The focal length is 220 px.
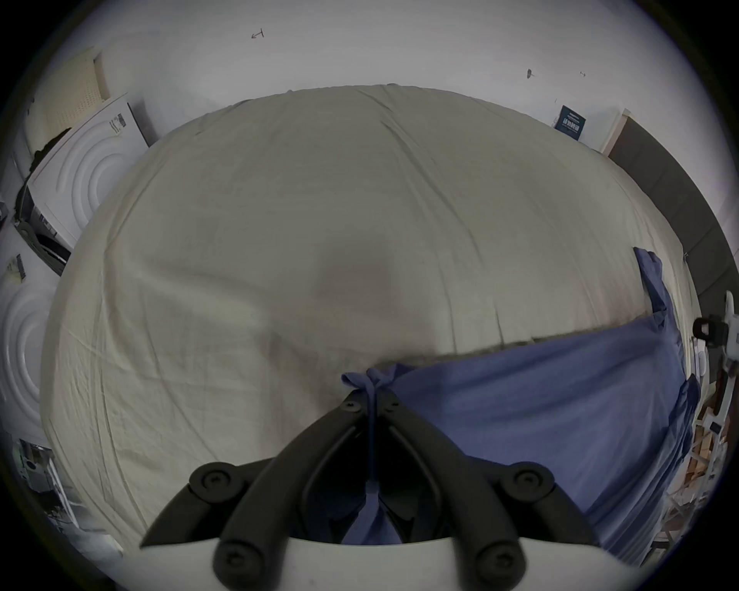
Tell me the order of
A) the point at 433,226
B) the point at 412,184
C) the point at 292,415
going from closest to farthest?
the point at 292,415
the point at 433,226
the point at 412,184

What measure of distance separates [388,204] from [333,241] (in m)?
0.059

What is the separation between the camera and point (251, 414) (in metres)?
0.107

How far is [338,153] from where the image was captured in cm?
21.9

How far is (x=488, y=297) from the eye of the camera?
0.140m

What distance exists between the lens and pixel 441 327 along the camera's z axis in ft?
0.430

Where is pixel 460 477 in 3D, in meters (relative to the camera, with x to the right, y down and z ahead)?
(0.025, 0.050, 0.044)

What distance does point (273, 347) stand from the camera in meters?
0.125

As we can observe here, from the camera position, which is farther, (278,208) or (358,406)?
(278,208)

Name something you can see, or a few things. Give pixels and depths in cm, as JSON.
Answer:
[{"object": "shirt", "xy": [539, 399], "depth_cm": 12.4}]

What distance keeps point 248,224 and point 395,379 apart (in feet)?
0.567

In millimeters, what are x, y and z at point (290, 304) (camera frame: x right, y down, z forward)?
(-52, 6, 137)

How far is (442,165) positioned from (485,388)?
22.7 cm

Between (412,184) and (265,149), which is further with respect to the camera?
(265,149)

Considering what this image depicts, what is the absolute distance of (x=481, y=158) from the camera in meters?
0.228

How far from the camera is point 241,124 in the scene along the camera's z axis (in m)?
0.312

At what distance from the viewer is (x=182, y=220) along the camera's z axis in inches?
7.01
